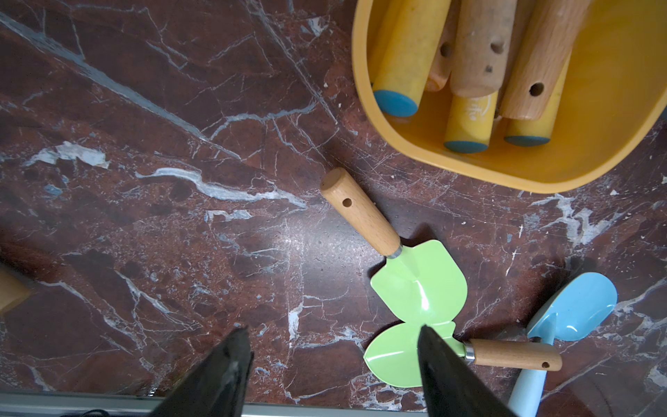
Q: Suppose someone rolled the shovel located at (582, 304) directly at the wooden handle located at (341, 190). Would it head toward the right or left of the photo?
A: left
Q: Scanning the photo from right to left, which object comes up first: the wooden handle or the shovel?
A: the shovel
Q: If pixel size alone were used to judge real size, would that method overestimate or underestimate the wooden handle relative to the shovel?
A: overestimate
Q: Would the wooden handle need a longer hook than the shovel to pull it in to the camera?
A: no
